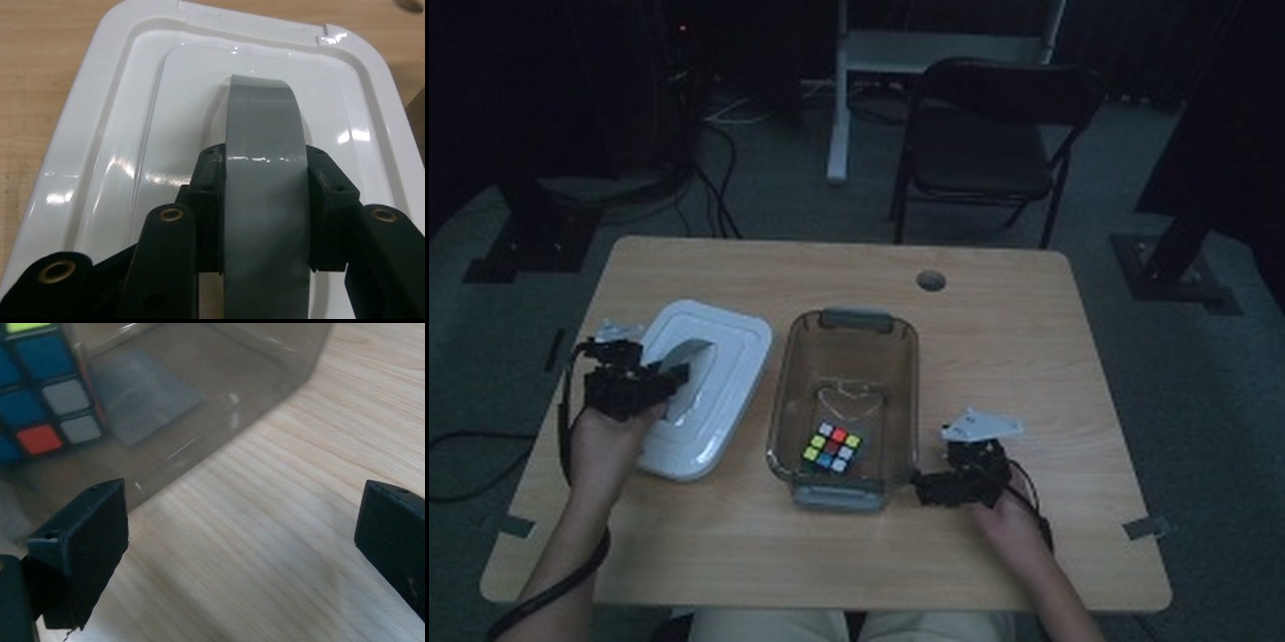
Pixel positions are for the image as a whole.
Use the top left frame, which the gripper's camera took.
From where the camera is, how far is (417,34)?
35.3 cm

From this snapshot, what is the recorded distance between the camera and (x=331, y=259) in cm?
7.8

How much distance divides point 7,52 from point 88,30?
0.221 feet

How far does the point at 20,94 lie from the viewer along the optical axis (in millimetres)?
229

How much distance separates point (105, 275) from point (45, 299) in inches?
0.56

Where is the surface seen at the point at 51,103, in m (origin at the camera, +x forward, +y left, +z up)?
(0.229, 0.123, 0.043)

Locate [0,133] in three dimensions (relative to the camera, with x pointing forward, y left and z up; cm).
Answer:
(21.2, 14.7, 1.8)

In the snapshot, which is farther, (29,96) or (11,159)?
(29,96)

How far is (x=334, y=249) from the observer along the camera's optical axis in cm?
7.7

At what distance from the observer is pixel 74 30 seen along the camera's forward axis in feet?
0.889

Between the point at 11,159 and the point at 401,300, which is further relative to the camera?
the point at 11,159

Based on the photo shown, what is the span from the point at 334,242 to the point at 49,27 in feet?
0.979

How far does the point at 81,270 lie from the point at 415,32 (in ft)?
1.492

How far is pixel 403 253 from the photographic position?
5.7 centimetres

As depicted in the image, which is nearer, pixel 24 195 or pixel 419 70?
pixel 24 195

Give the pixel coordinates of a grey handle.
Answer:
[261, 159]

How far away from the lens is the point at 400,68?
12.30 inches

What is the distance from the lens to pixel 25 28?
26.4 cm
